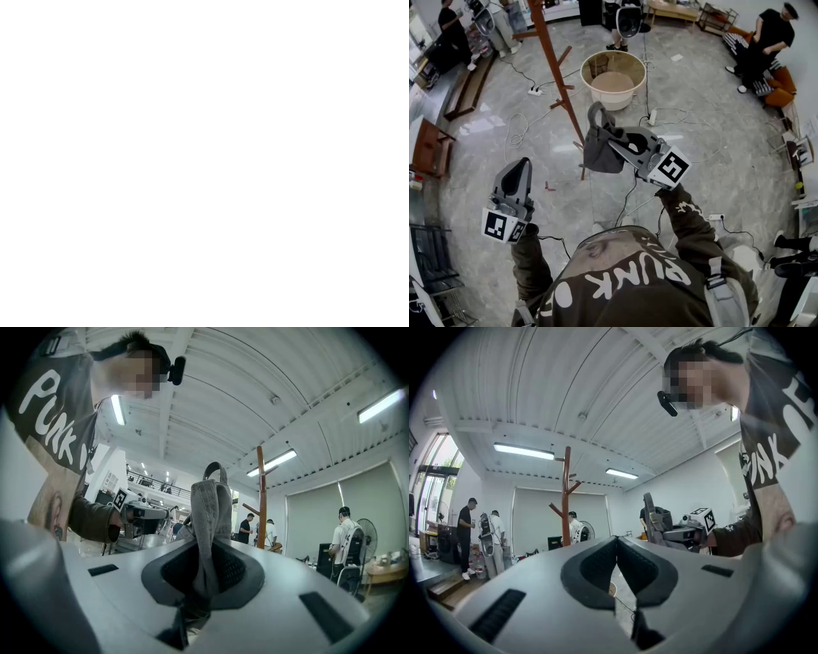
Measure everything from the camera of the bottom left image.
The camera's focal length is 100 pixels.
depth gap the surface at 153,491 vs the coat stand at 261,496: 6.5 meters
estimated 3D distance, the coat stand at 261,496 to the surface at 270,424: 1.7 meters
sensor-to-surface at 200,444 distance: 2.1 meters
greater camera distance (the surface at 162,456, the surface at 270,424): the surface at 162,456
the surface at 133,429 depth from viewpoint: 1.9 meters
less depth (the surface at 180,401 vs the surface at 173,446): the surface at 180,401
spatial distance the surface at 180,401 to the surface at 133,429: 1.6 meters
